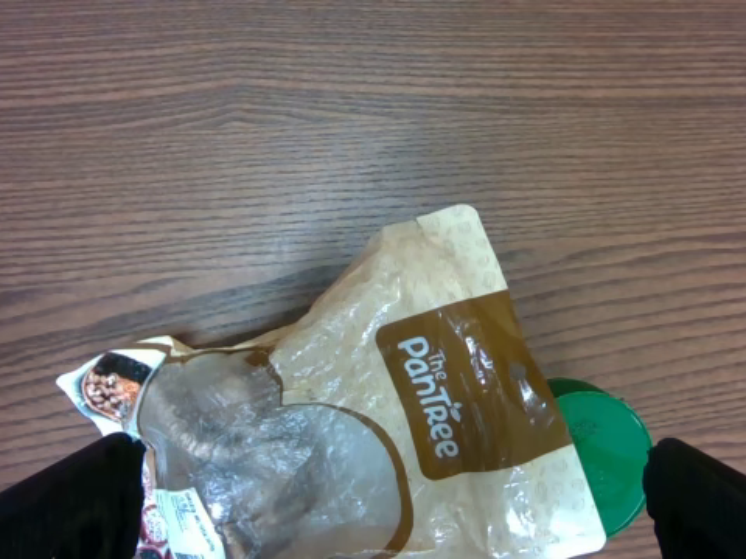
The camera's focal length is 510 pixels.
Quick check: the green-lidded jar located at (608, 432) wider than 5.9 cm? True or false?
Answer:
False.
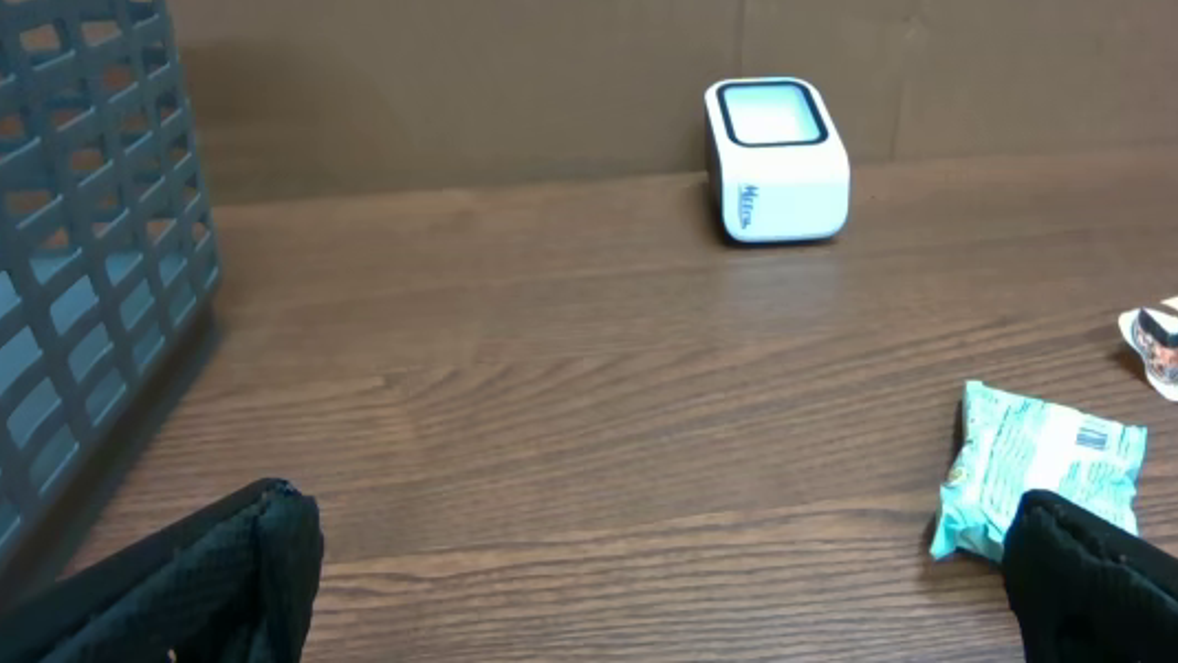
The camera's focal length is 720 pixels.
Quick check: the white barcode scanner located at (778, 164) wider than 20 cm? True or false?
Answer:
False.
